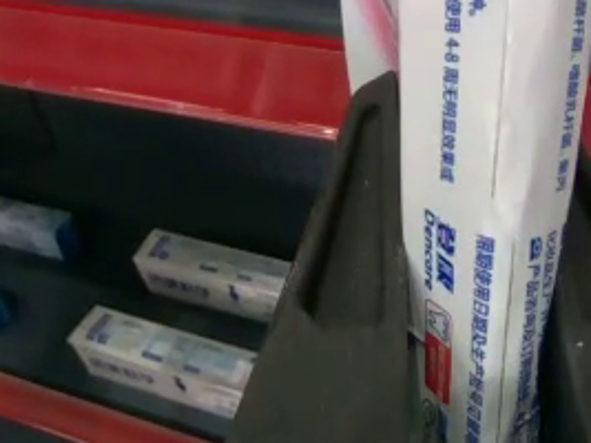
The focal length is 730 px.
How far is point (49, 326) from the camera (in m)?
0.748
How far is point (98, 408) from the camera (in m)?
0.685
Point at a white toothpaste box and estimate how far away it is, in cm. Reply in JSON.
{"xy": [226, 280], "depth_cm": 71.0}
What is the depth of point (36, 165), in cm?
91.7
